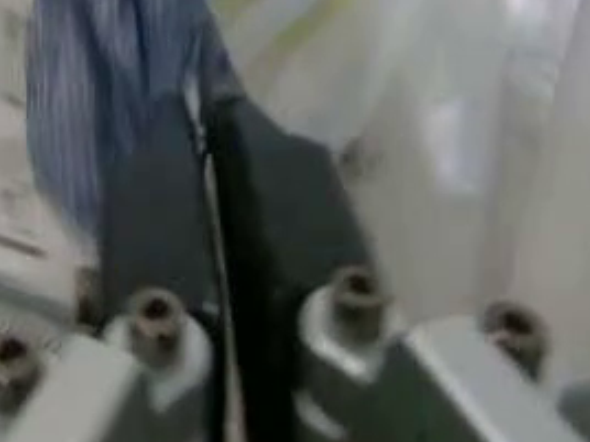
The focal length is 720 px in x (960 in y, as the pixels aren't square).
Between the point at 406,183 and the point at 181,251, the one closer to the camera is the point at 181,251.
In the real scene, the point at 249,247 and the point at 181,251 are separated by 1 cm, point to point.
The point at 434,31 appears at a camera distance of 38 cm.
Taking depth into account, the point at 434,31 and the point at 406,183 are 6 cm apart.
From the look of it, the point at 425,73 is 38 cm from the camera.
